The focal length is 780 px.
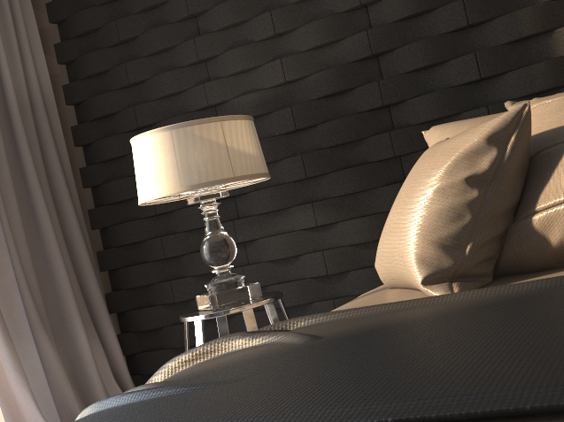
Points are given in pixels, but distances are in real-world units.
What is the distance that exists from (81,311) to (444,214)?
236cm

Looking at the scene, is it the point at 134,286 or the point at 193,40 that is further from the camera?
the point at 134,286

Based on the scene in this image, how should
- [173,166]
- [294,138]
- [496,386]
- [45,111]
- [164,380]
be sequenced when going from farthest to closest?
[45,111]
[294,138]
[173,166]
[164,380]
[496,386]

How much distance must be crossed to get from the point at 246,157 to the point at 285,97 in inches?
24.0

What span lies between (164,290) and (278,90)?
3.49ft

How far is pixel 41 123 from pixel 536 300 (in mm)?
2990

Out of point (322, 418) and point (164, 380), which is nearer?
point (322, 418)

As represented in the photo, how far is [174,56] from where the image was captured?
347 cm

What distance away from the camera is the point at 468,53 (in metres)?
2.76

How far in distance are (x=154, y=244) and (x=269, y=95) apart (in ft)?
2.94

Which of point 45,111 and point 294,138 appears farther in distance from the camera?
point 45,111

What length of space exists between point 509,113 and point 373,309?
1.73 feet

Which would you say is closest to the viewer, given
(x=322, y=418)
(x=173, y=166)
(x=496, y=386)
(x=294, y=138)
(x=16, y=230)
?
(x=496, y=386)

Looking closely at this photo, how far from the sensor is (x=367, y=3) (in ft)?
9.61

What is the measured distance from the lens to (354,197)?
307 cm

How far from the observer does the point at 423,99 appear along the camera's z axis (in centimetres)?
283

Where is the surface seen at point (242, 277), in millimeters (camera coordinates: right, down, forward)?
(-135, 230, 2786)

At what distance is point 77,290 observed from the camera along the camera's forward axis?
3.66 meters

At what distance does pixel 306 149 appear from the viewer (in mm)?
3177

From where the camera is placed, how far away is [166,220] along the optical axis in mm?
3607

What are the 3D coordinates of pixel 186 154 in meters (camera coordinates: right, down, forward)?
(-0.31, -0.19, 2.61)

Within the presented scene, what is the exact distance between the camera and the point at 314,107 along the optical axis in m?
3.11

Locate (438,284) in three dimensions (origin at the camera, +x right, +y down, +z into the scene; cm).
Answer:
(33, 16, 163)
